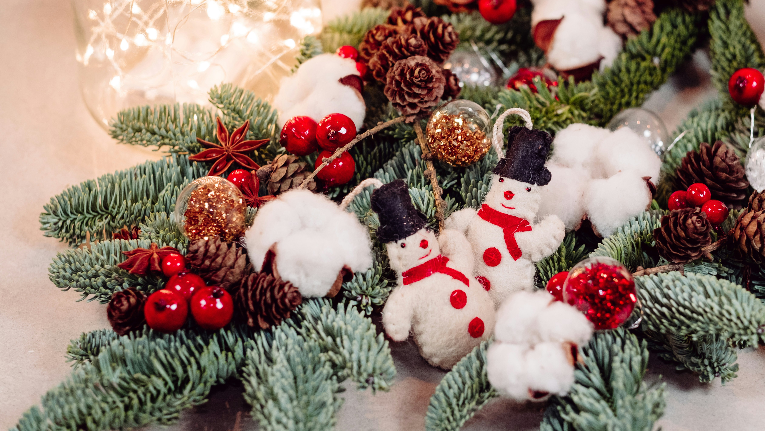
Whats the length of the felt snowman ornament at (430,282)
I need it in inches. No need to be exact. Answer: 3
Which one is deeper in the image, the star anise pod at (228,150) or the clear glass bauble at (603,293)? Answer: star anise pod
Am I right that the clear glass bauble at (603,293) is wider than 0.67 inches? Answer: Yes.
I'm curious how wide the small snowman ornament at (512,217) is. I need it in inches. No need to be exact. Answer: 2
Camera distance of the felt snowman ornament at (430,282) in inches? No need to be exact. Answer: 19
